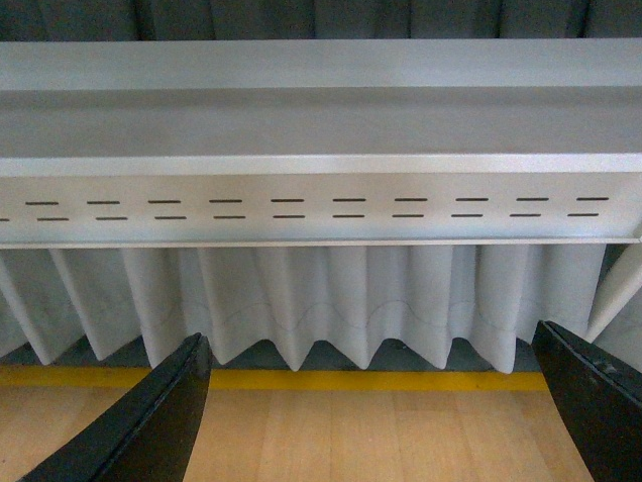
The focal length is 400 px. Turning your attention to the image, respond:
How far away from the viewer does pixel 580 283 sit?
0.670 m

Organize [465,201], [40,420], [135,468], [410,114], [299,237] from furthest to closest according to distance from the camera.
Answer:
1. [40,420]
2. [299,237]
3. [465,201]
4. [410,114]
5. [135,468]

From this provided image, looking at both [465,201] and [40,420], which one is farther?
[40,420]

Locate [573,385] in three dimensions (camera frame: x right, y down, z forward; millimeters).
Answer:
(54, 31, 84)

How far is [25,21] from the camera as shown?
548 millimetres

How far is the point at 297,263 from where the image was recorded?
693 mm

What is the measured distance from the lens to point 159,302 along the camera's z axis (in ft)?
2.353

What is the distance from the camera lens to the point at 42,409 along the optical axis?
759 mm

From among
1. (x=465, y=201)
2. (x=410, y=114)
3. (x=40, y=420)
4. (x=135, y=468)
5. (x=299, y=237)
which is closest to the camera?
(x=135, y=468)

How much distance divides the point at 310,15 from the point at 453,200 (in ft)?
1.038

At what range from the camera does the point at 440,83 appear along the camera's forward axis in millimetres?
449

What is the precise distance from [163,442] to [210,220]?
54.1cm

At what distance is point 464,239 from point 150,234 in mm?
490

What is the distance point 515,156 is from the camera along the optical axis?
0.415 meters

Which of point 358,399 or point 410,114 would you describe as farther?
point 358,399

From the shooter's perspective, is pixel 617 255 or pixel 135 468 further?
pixel 617 255

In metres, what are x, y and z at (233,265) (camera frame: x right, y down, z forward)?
(-0.157, 0.044, 0.724)

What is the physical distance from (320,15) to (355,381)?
0.638 metres

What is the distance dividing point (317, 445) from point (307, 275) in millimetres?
291

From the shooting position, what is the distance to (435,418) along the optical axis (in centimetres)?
71.8

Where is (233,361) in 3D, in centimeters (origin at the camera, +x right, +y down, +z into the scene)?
(-18.1, 24.9, 83.0)

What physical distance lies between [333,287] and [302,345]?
0.475 ft

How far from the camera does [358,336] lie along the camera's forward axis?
73.5 cm
